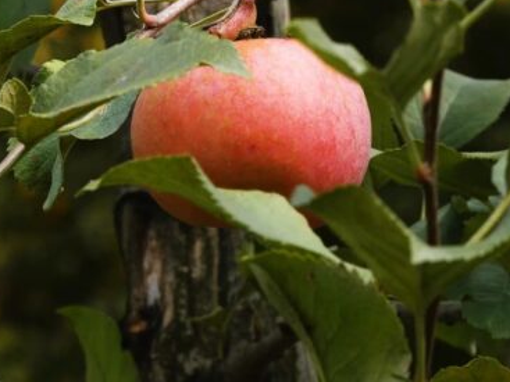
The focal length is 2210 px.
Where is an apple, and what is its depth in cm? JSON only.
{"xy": [259, 125], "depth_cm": 70.9}
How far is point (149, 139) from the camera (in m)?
0.723
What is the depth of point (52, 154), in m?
0.730
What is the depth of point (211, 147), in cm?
70.8
